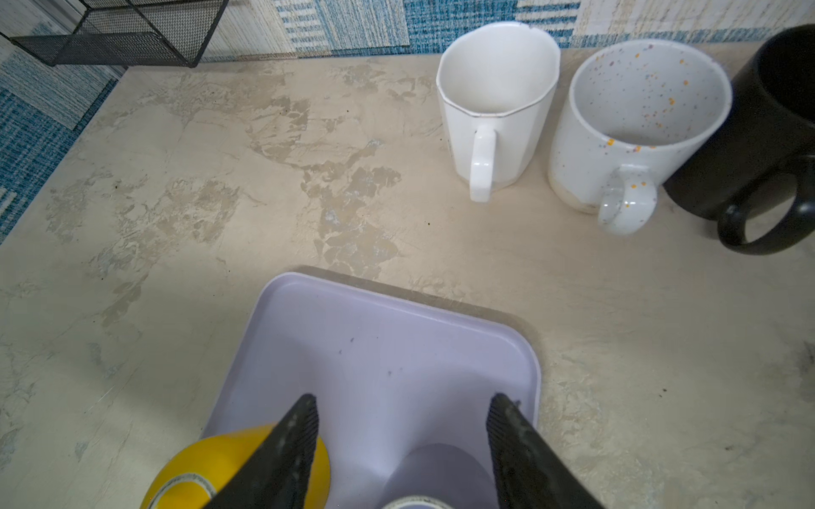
Q: The lilac tray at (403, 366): how far in front of the fingers, along the direction the hand points, in centimeters?
A: About 11.9 cm.
Q: How far is the lilac tray laterally from where the fingertips are, in centimeters?
A: Looks like 0.3 cm right.
